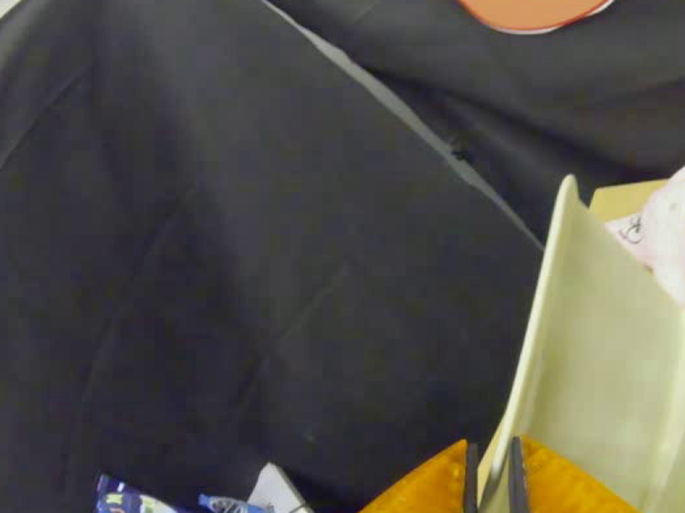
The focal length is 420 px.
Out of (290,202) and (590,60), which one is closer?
(590,60)

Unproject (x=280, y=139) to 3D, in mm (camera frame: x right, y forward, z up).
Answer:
(-136, 816, 264)

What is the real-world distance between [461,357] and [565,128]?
63.1 cm

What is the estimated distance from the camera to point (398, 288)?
0.891 meters

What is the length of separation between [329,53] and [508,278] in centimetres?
72.3

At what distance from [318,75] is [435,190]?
381 millimetres

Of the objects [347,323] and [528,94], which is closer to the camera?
[528,94]

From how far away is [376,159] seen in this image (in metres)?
0.844

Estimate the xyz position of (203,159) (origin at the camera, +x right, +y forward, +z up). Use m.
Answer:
(-0.292, 0.796, 0.217)

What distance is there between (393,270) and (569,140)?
1.526 ft

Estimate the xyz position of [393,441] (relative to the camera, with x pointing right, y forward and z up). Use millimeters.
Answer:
(97, 952, -524)

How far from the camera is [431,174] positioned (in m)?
0.860

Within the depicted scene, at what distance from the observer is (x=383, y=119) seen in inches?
32.90

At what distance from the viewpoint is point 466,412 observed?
96.6cm

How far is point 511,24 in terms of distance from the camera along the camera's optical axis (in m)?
0.549

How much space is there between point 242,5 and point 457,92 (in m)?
0.546

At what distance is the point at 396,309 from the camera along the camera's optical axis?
900 millimetres

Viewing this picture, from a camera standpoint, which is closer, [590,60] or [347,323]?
[590,60]

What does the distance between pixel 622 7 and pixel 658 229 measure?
1.257 ft

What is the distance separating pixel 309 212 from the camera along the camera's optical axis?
0.844m

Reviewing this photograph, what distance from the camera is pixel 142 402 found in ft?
2.680
